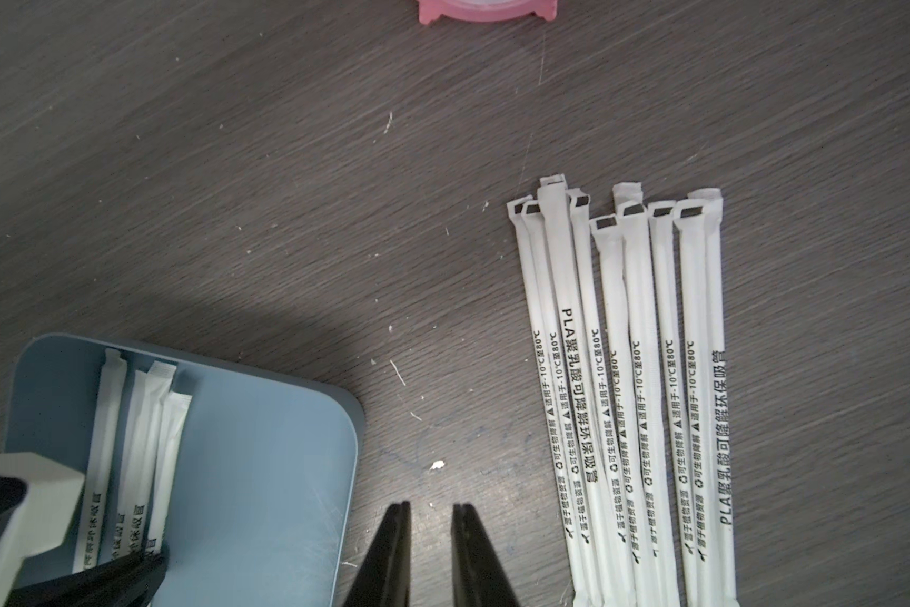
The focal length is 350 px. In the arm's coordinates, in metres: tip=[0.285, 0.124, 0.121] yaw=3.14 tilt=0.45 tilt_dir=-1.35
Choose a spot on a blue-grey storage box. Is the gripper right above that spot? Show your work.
Blue-grey storage box: at (271, 436)
Where the gripper would land: (465, 406)
Error right in the picture ~ -0.116 m
Error up in the picture ~ -0.019 m
Picture right, in the arm's axes = (cos(yaw), sin(yaw)) = (cos(3.14), sin(3.14)) = (-1.000, 0.002)
Picture up, in the arm's axes = (-sin(yaw), cos(yaw)) = (-0.002, -1.000)
Move = error right * picture right + error up * picture up = -0.116 * (-1.000, 0.002) + (-0.019) * (-0.002, -1.000) = (0.116, 0.019) m
Target = tip + move = (0.285, 0.124) + (0.116, 0.019) = (0.401, 0.143) m
Distance to move = sqrt(0.116**2 + 0.019**2) = 0.118 m
Lined up (within 0.02 m)? 0.118 >= 0.02, so no
